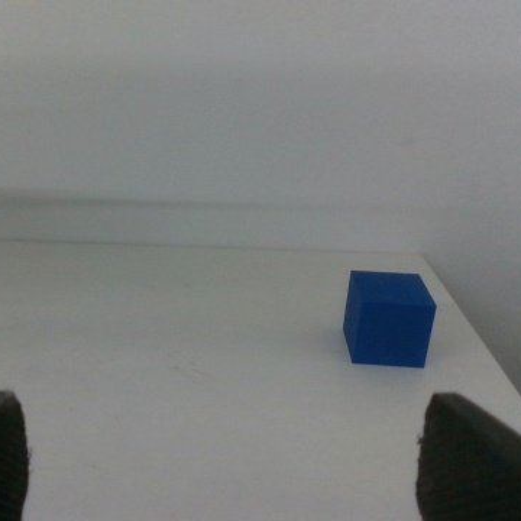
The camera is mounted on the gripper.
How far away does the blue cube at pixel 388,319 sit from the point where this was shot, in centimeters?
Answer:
It's 46.5 cm away.
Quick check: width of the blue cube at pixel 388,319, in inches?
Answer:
Approximately 2.4 in.
